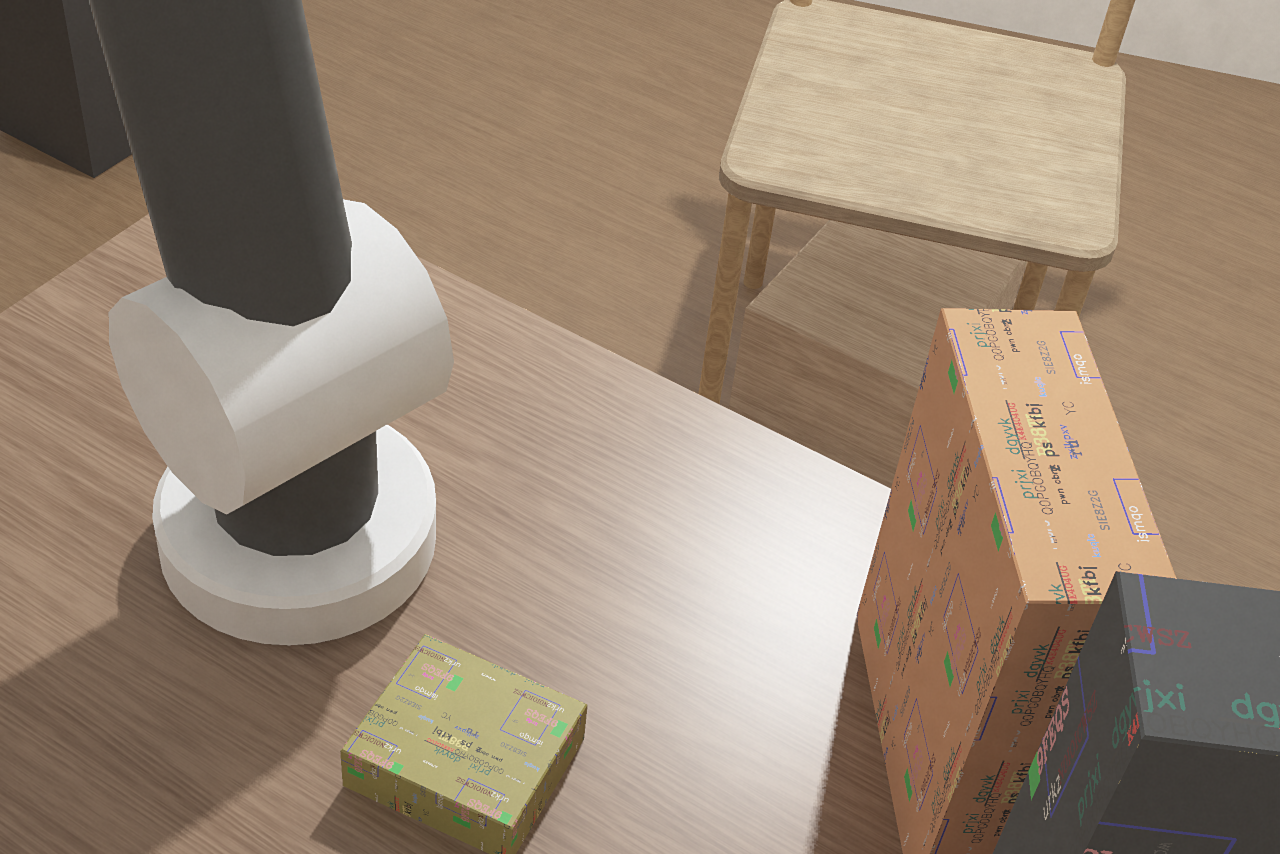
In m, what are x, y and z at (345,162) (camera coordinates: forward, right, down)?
(2.550, -0.448, -0.402)

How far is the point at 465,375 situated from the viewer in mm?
938

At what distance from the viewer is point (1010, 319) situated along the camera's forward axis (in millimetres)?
693

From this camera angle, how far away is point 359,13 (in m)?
2.851

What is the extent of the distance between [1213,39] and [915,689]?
2482mm

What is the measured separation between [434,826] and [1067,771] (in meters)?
0.337

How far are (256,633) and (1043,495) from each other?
37.5 centimetres

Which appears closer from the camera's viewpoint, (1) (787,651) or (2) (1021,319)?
(2) (1021,319)

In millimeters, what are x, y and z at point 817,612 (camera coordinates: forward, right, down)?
(838, 89, 93)

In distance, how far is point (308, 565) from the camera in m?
0.787

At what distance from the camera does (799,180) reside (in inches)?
72.21

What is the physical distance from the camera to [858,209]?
1.814m

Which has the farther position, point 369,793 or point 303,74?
point 369,793

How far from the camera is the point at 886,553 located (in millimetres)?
779

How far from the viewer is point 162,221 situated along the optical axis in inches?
26.88

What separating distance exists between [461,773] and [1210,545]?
162.3cm

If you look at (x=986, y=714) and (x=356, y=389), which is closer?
(x=986, y=714)
